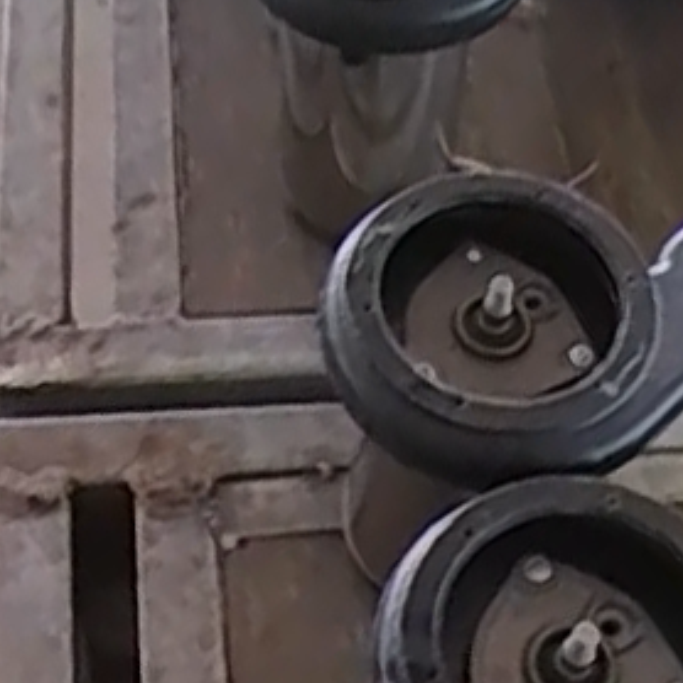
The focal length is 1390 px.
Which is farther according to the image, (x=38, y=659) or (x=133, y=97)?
(x=133, y=97)

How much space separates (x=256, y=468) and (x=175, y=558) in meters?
0.059

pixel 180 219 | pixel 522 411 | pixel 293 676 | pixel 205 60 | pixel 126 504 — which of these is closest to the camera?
pixel 522 411

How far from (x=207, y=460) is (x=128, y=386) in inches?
2.34

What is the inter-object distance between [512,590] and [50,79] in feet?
1.525

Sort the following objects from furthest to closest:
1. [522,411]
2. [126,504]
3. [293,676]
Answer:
[126,504], [293,676], [522,411]

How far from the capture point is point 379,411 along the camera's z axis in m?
0.471

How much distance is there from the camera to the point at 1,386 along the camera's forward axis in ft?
2.228

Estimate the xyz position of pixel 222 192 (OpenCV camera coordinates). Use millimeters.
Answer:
(-67, -83, 776)

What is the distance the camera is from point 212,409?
675 mm

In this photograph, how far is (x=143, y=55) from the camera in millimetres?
822

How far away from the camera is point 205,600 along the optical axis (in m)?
0.615

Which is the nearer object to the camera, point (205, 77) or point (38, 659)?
point (38, 659)

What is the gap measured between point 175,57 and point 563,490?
0.486 metres

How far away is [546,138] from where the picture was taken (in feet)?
2.658

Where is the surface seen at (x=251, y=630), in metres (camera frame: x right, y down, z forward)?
(-0.039, 0.126, 0.611)

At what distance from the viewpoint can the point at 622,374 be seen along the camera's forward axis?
18.65 inches

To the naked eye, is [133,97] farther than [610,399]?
Yes

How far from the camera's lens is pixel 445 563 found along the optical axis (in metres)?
0.432

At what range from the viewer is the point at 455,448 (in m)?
0.465

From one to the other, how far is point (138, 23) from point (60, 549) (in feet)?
1.171

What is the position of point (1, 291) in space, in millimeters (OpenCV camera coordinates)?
(-169, -25, 691)

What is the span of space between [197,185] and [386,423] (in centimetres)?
33.8
